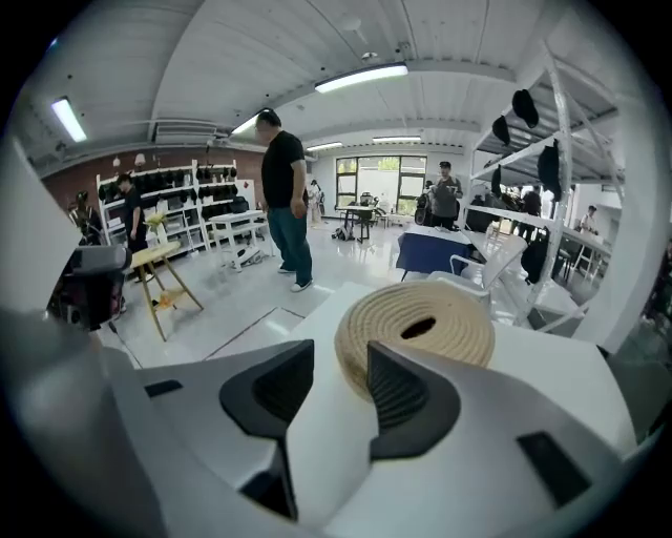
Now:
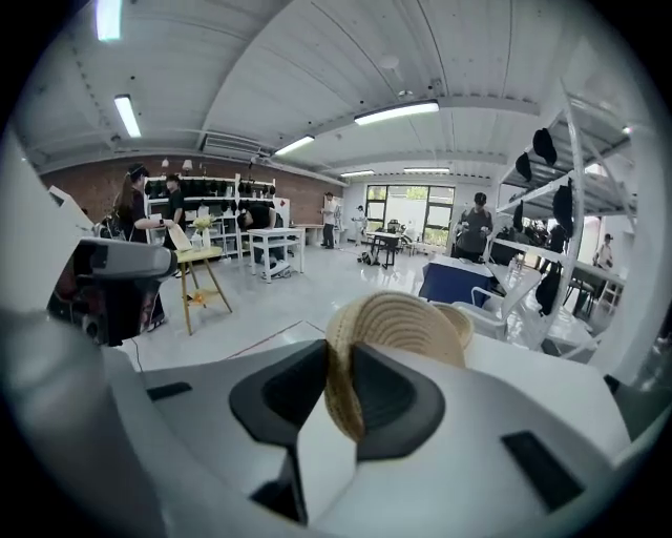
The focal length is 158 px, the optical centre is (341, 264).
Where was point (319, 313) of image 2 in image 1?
[295, 297]
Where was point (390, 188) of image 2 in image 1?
[360, 160]
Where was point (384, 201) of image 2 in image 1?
[355, 174]
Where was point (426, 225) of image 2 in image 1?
[400, 196]
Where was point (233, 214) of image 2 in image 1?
[194, 204]
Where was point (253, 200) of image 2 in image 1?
[214, 185]
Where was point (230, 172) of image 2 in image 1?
[186, 159]
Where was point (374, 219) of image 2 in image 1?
[345, 193]
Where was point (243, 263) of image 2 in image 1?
[211, 254]
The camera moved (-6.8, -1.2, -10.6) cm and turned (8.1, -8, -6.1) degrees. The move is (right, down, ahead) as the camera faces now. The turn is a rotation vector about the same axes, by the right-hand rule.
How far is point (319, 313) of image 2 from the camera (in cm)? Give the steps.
Match in image 1: (295, 297)
Lens distortion: small
With the camera's turn undone = (295, 297) rotated by (-8.1, 8, 6.1) degrees = (312, 316)
Parallax in x = 312 - 319 = -7 px, too small to triangulate
Estimated depth: about 173.1 cm
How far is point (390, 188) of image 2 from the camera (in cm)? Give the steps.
Match in image 1: (360, 160)
Lens distortion: too large to triangulate
Estimated depth: about 542.1 cm
